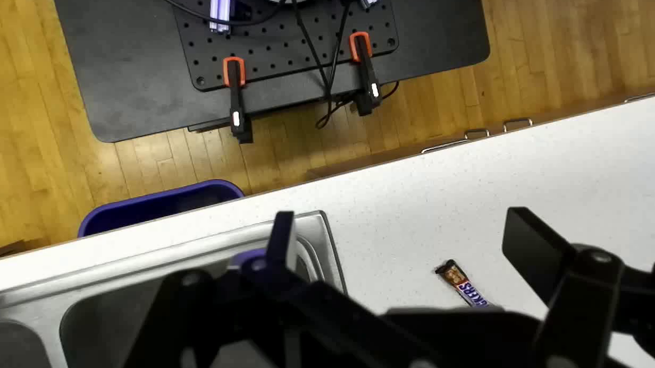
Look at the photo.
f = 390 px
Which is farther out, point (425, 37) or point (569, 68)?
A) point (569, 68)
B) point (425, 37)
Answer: A)
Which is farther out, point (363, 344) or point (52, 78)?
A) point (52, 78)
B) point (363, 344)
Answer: A)
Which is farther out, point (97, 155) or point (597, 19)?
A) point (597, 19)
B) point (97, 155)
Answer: A)
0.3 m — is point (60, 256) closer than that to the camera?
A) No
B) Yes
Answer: A)
